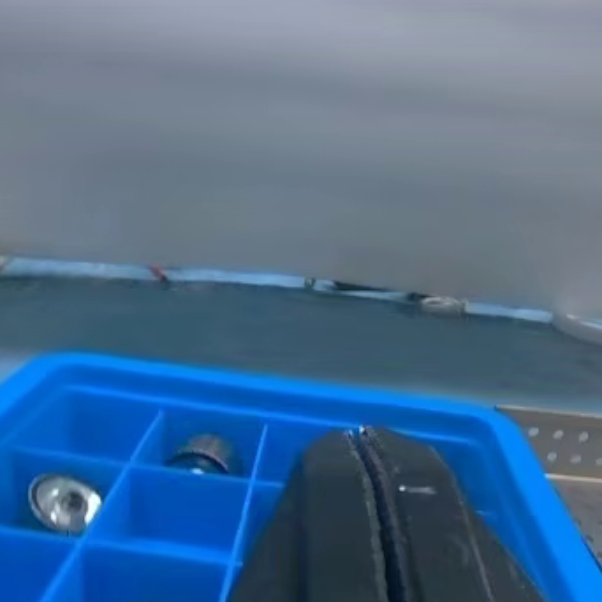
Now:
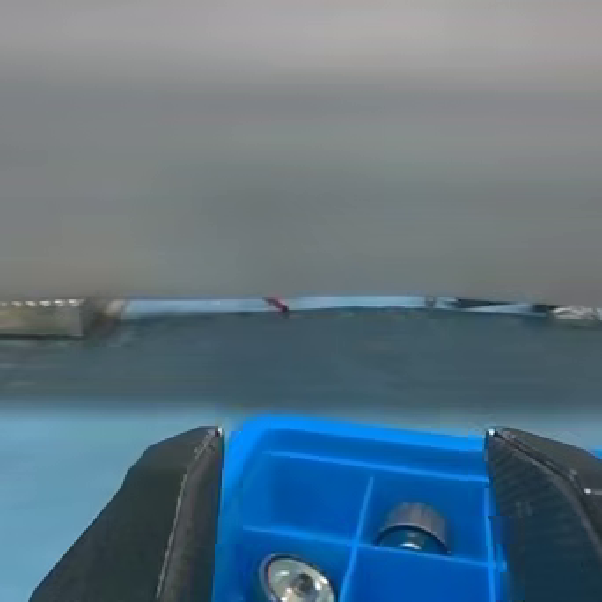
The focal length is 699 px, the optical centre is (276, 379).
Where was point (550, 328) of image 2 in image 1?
[416, 315]
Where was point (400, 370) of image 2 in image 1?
[258, 339]
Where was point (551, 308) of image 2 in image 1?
[422, 298]
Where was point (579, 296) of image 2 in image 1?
[449, 289]
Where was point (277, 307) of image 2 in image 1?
[157, 276]
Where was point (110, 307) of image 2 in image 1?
out of view
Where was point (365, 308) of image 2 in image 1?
[244, 285]
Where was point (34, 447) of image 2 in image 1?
out of view
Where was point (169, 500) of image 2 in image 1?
on the gripper
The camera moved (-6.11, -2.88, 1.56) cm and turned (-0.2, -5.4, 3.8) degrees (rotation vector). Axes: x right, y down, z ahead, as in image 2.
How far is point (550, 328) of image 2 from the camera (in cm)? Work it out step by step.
In image 1: (416, 315)
Lens distortion: small
Without the rotation = (416, 315) rotated by (0.2, 5.4, -3.8) degrees = (481, 299)
Parallax in x = 481 − 550 = -69 px
Pixels from centre = 481 − 276 = 205 px
Depth = (focal length × move right − pixels from centre × move ahead) ÷ parallax = (699 × (-6.11) − 205 × 1.56) ÷ (-69) = (-4270.89 − 319.8) ÷ (-69) = -4590.69 ÷ (-69) = 66.5 cm
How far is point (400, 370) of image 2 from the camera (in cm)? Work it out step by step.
In image 1: (258, 339)
Lens distortion: small
Without the rotation = (258, 339) rotated by (0.2, 5.4, -3.8) degrees = (321, 336)
Parallax in x = 321 − 400 = -79 px
Pixels from centre = 321 − 276 = 45 px
Depth = (focal length × move right − pixels from centre × move ahead) ÷ parallax = (699 × (-6.11) − 45 × 1.56) ÷ (-79) = (-4270.89 − 70.2) ÷ (-79) = -4341.09 ÷ (-79) = 55.0 cm
